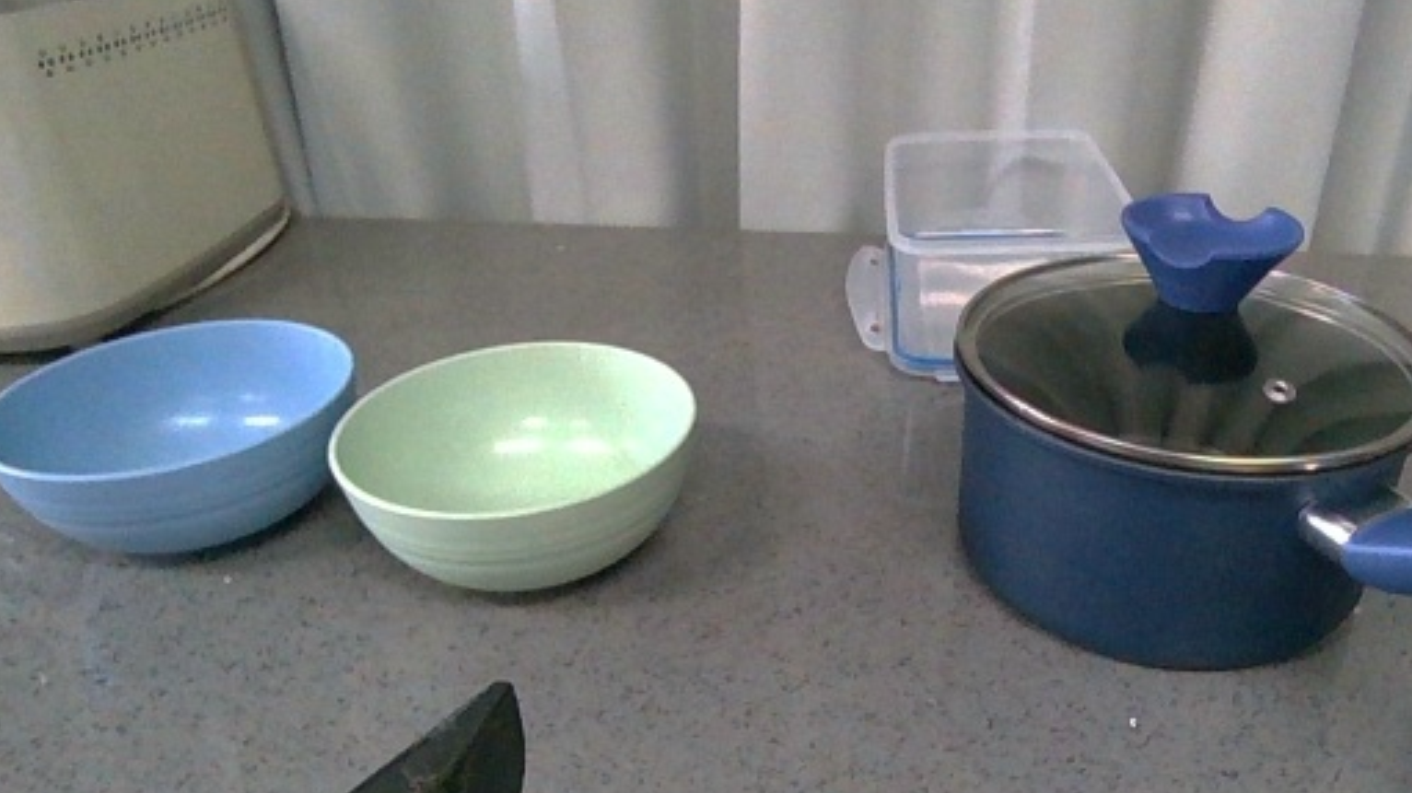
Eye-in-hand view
To centre the blue bowl near (167, 440) in a zoomed-in view, which direction should the view window pan, left or right?
left
If the camera were level and pointing due north, would the blue bowl near (167, 440) be toward the west or east?
west
